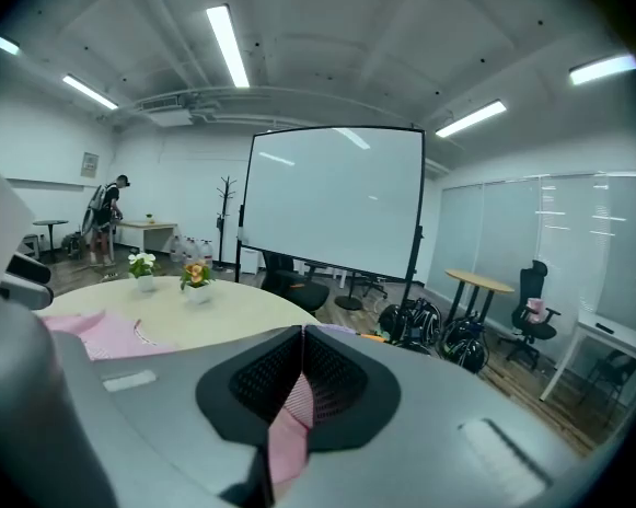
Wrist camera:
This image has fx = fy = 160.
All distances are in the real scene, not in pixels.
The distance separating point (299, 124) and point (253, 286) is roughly 2.75 meters.
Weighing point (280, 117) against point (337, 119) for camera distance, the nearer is point (280, 117).
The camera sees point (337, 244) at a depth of 1.00 meters.
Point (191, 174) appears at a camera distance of 2.55 meters.
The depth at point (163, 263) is 2.37 meters.
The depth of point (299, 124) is 2.29 meters.
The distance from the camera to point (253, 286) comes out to 2.42 meters.
